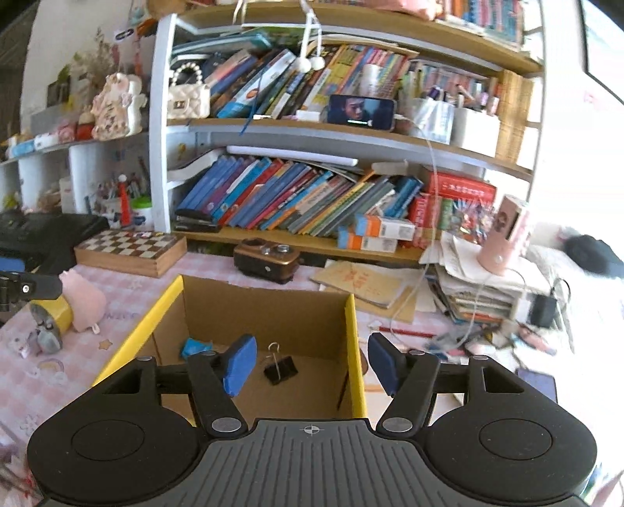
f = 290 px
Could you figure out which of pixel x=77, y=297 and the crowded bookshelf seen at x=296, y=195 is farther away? The crowded bookshelf seen at x=296, y=195
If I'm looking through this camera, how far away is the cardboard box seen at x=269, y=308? Approximately 38.4cm
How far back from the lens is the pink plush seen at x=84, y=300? Approximately 37.7cm
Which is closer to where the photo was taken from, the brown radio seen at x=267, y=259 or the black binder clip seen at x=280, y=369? The black binder clip
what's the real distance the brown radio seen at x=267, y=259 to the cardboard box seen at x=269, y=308 Approximately 22.0cm
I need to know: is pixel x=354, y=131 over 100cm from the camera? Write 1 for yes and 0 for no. 0
